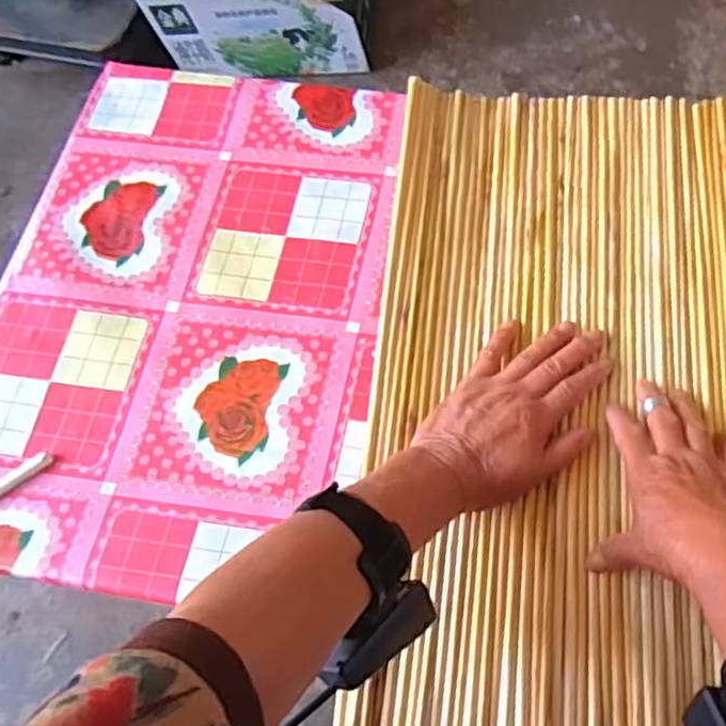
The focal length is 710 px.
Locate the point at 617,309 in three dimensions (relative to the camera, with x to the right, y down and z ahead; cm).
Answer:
(19.6, -4.1, 51.3)

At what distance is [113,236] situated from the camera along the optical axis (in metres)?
0.650

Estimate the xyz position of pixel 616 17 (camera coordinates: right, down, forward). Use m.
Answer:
(0.389, -0.525, 1.020)

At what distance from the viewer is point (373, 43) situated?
3.606 feet

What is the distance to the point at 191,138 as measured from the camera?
0.676 metres

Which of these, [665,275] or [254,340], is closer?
[665,275]

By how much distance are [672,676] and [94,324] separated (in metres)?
0.503

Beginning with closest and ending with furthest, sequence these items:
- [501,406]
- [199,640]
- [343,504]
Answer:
[199,640]
[343,504]
[501,406]

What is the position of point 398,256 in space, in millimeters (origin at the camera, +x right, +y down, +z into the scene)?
(33, -82, 556)

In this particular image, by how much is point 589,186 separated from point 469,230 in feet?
0.352

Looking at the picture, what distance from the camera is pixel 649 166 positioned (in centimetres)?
55.0

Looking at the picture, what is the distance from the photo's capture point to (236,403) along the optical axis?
0.566 metres

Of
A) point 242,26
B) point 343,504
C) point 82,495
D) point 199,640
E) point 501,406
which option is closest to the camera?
point 199,640

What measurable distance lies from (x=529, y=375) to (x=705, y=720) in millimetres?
239

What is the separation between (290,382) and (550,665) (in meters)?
0.276

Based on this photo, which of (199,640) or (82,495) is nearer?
(199,640)

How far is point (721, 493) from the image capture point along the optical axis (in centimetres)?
37.3

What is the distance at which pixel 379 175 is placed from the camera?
617 millimetres

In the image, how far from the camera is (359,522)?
385mm

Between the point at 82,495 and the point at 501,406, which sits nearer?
the point at 501,406

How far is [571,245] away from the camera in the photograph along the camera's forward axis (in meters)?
0.541

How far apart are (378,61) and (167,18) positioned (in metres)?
0.289

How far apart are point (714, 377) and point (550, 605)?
0.655 feet
